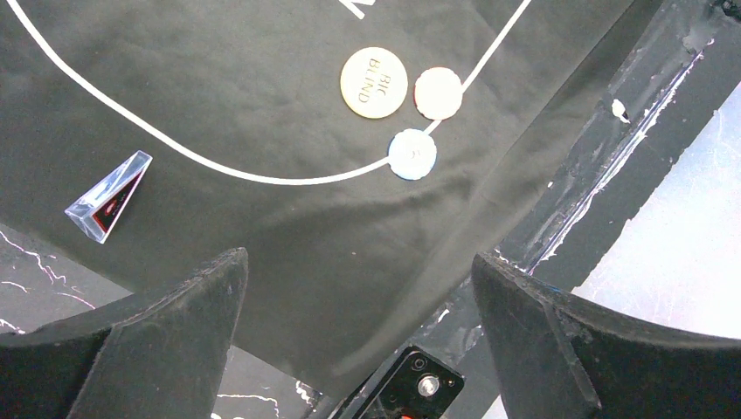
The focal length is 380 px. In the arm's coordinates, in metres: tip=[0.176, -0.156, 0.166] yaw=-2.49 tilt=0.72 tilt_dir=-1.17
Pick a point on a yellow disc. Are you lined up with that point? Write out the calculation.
Yellow disc: at (374, 83)
Spot straight below the gripper: (318, 201)
Gap right in the image ~ 0.042 m
Gap up in the image ~ 0.088 m
Image right, in the arm's axes = (cos(yaw), sin(yaw)) = (cos(-2.49), sin(-2.49)) = (-0.795, -0.606)
Image up, in the arm's axes = (-sin(yaw), cos(yaw)) = (0.606, -0.795)
Move = gap right * image right + gap up * image up = 0.042 * (-0.795, -0.606) + 0.088 * (0.606, -0.795) = (0.020, -0.095) m
Target = tip + move = (0.176, -0.156) + (0.020, -0.095) = (0.196, -0.251) m
Distance to move = sqrt(0.020**2 + (-0.095)**2) = 0.097 m
Lined up (within 0.02 m)? 0.097 >= 0.02, so no
